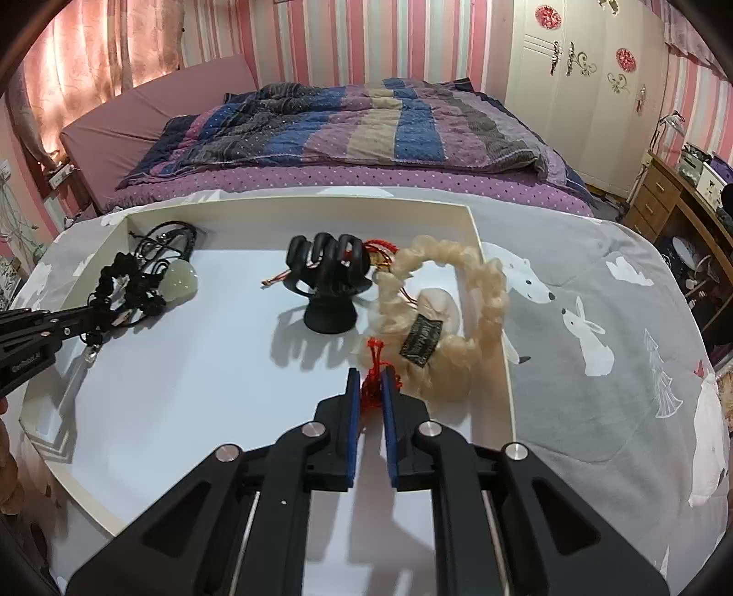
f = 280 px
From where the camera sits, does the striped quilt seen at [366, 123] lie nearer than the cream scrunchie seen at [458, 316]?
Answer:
no
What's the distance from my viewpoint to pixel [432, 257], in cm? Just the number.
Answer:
15.4
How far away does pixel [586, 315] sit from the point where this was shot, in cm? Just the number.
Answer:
16.0
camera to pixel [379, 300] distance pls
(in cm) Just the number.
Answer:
14.4
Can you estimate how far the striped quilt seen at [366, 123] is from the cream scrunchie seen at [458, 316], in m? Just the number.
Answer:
1.118
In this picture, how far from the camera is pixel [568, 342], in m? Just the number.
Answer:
0.149
